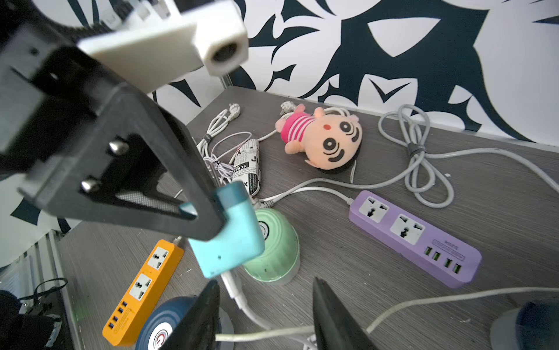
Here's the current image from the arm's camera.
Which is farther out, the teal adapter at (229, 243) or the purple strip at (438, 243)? The purple strip.
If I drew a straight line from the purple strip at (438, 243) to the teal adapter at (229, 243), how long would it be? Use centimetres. 29.5cm.
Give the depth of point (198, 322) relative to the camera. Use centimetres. 7.3cm.
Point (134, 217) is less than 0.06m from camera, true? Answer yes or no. No.
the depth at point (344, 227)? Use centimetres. 34.2cm.
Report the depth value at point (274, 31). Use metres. 0.524m.
